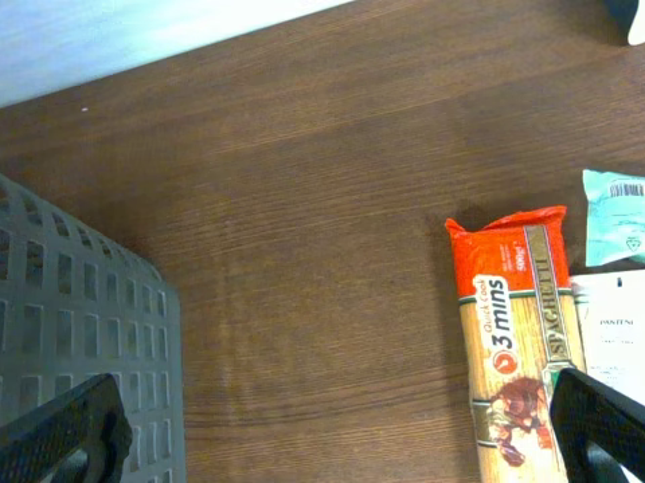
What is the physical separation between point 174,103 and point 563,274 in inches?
16.93

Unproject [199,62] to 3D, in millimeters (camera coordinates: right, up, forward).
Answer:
(-140, 205, 504)

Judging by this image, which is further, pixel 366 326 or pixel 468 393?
pixel 366 326

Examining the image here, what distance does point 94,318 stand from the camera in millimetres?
279

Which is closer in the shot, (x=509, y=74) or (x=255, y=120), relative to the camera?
(x=509, y=74)

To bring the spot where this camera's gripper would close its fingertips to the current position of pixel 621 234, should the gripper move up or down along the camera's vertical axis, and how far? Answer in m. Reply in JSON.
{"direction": "up", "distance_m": 0.040}

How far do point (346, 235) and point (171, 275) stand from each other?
179 mm

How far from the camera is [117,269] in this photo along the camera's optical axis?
12.53 inches

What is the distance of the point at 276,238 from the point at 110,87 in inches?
11.53

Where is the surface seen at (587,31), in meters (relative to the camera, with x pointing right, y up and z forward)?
(0.252, 0.200, 0.401)

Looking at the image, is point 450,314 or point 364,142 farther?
point 364,142

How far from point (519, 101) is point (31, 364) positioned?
42.0 centimetres

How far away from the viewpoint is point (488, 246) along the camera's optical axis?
336 millimetres

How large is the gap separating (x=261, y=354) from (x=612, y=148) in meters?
0.359

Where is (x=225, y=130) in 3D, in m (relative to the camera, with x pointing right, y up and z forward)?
(-0.104, 0.118, 0.470)

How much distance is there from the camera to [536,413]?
11.68 inches

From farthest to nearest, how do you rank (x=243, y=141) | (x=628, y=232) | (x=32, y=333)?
(x=243, y=141) → (x=628, y=232) → (x=32, y=333)

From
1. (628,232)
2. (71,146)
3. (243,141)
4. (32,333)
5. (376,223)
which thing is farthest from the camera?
(71,146)

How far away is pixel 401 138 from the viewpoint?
0.419 meters

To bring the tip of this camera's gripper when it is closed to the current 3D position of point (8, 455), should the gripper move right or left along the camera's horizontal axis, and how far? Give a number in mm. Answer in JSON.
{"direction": "left", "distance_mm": 49}

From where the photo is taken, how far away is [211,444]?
384 millimetres

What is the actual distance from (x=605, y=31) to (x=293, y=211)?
34.1 cm

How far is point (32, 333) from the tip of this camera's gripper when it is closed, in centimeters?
19.5

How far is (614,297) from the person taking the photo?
0.311m

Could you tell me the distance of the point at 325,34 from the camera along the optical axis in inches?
18.60

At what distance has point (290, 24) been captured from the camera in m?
0.487

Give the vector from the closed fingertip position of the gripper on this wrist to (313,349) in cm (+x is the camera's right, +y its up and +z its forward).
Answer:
(-1.0, -6.1, 29.0)
